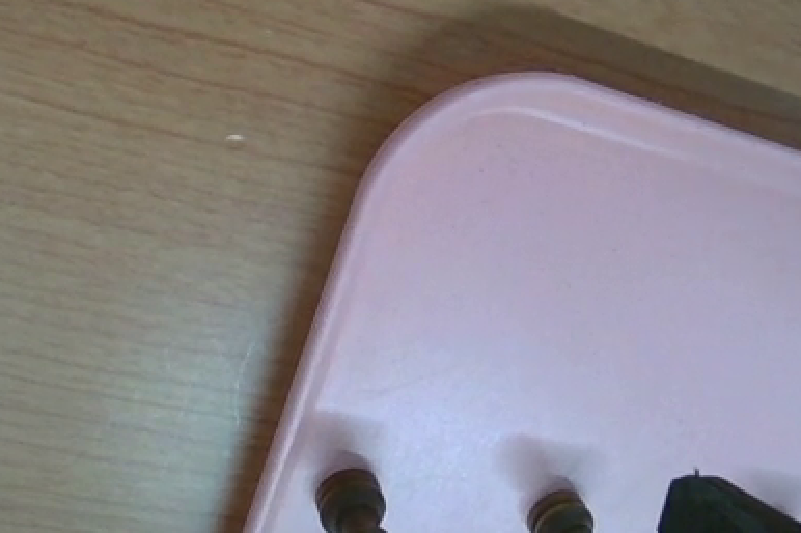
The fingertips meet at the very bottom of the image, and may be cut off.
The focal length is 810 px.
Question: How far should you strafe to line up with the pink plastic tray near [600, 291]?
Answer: Just about 6.4 centimeters right.

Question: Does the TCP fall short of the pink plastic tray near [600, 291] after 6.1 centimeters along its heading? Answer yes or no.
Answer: Yes.

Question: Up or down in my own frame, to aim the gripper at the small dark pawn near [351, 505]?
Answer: You'd move down.

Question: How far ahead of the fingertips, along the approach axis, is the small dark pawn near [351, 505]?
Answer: I'd say 6.9 centimeters.

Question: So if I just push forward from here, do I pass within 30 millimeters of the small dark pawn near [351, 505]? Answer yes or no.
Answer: No.

